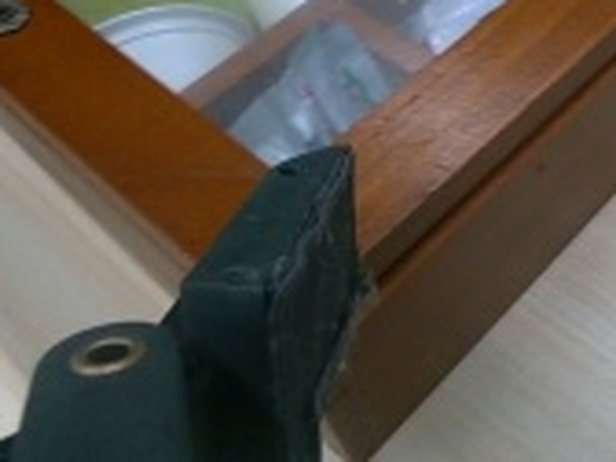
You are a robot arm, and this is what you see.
Check the photo: how much farther is point (577,284) than point (199,229)?
The front-to-back separation from point (199,229) back to point (577,284) is 4.4 centimeters.

What is the distance between point (533,64) and point (577,284), measured point to point?
From point (533,64) to point (577,284) it is 6.5 centimeters.

Which is nearer in depth, point (93,364) or point (533,64)?
Of point (93,364) and point (533,64), nearest the camera position is point (93,364).

What depth would a depth sensor at the camera report for point (573,427)?
Measured from the camera, point (573,427) is 16.9 centimeters away.

depth of point (192,93)
From the viewpoint of this photo, point (192,93) is 17.3 centimeters away.

Tell me the distance from the viewpoint to point (115,67).
The camera is separated from point (115,67) by 17.1 centimeters.

